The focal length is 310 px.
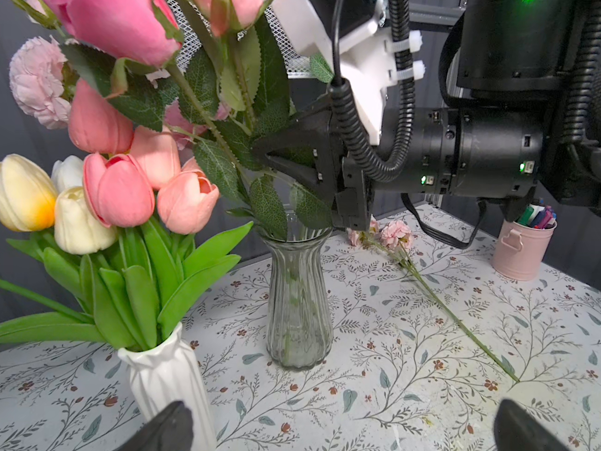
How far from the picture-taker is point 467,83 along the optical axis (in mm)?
175

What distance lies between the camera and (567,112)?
15.5 centimetres

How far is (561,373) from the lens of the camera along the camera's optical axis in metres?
0.413

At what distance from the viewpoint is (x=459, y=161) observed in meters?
0.185

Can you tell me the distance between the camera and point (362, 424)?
38.2 cm

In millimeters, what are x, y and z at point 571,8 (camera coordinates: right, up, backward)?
(137, 103, -144)

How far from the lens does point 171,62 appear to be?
0.595ft

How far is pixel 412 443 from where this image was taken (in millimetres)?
357

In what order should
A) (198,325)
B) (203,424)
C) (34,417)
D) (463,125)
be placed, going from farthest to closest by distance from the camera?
1. (198,325)
2. (34,417)
3. (203,424)
4. (463,125)

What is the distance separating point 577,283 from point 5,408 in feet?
3.168

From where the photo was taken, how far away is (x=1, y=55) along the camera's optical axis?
0.442 meters

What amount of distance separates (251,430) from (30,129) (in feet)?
1.587

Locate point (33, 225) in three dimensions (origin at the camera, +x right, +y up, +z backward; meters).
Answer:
(-0.165, -0.001, -0.219)

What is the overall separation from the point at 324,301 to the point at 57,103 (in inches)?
13.46

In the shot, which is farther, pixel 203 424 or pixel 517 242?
pixel 517 242

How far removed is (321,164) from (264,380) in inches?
13.64

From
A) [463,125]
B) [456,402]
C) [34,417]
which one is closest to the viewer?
[463,125]

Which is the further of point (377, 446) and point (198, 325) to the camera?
point (198, 325)

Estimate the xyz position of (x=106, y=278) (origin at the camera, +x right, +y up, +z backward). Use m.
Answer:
(-0.134, -0.035, -0.236)

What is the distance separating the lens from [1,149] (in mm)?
478

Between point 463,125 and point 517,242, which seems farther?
point 517,242

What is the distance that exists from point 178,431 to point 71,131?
20.3cm

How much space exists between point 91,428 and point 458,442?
1.490ft
